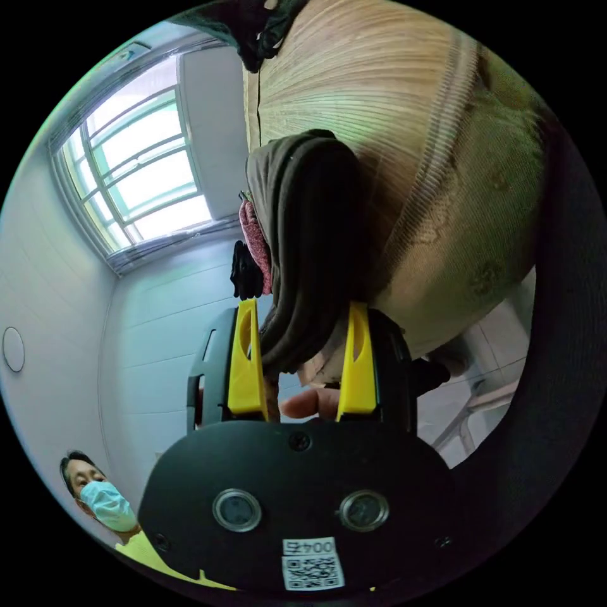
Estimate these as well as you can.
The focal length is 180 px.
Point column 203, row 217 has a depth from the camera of 242 centimetres.
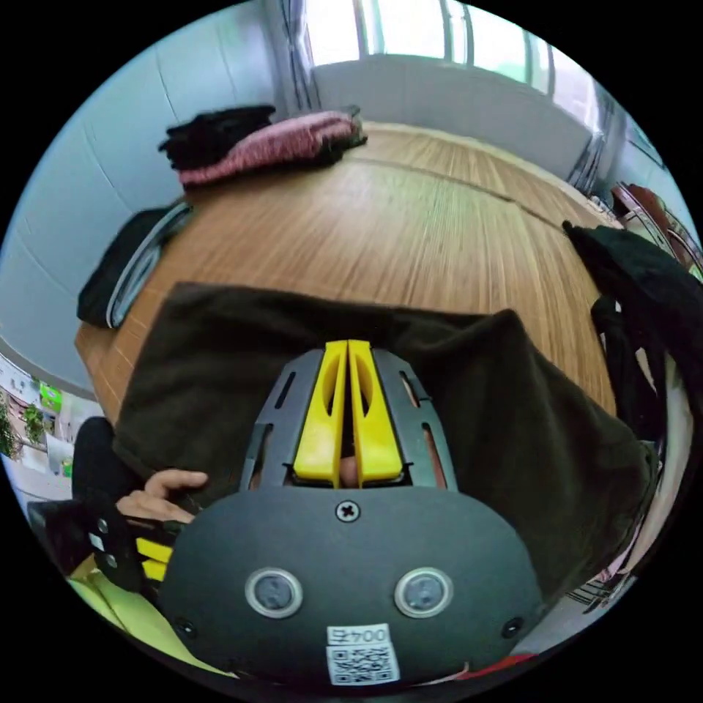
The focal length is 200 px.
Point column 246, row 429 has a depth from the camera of 17 centimetres.
